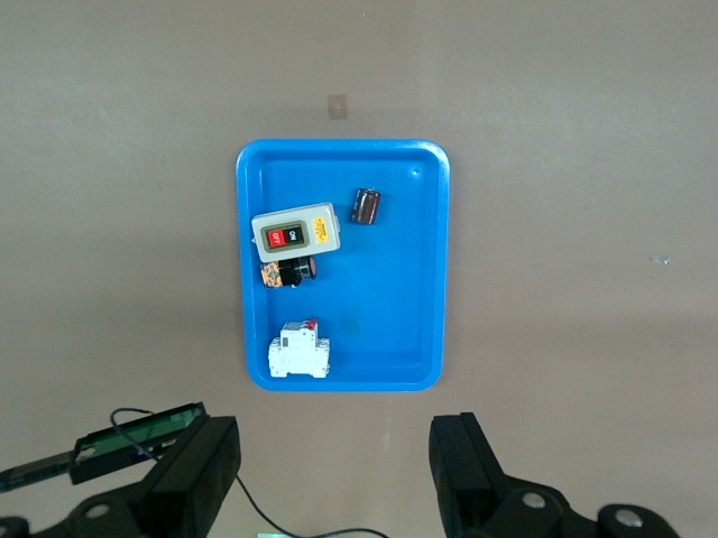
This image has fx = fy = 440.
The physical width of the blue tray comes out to 261 mm.
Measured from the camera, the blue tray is 596 mm away.
